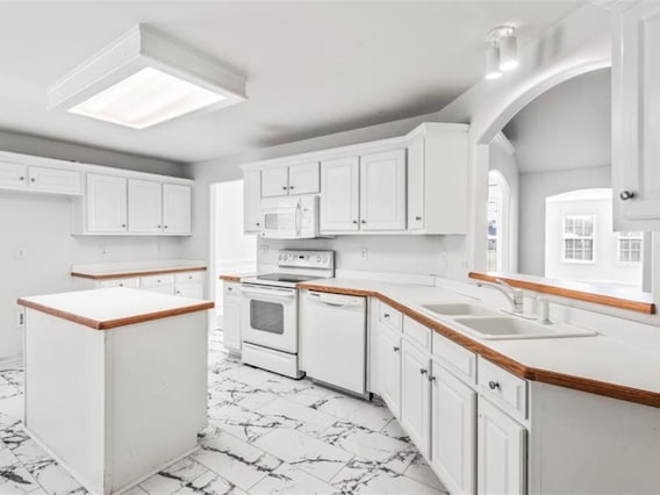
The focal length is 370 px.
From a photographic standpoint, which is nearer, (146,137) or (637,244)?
(146,137)

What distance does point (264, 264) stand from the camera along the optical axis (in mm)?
4435

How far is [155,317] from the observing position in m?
2.00

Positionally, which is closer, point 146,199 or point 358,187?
point 358,187

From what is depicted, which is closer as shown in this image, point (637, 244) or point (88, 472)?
point (88, 472)

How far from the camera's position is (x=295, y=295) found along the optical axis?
340 centimetres

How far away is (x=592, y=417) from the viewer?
1.17m

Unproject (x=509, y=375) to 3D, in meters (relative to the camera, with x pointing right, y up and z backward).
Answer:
(0.64, -0.46, -1.32)

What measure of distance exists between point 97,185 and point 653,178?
485 centimetres

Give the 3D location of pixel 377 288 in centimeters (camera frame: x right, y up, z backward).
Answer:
(38, -34, -302)

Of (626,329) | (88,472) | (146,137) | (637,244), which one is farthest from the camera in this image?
(637,244)

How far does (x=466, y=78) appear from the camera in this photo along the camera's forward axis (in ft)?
8.40

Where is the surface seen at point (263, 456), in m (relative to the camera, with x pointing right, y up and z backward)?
(-0.40, -1.26, -2.22)

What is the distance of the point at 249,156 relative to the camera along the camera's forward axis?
15.4 ft

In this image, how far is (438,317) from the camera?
6.32ft

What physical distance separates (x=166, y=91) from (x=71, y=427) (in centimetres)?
206

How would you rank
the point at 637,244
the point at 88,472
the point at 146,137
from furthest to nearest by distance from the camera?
the point at 637,244
the point at 146,137
the point at 88,472

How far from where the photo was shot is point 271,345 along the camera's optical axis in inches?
141

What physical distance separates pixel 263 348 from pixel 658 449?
306cm

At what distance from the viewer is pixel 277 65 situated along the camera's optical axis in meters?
2.39

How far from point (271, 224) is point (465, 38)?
2.54m

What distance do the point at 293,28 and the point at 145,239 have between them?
4068 mm

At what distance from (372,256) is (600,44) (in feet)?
7.76
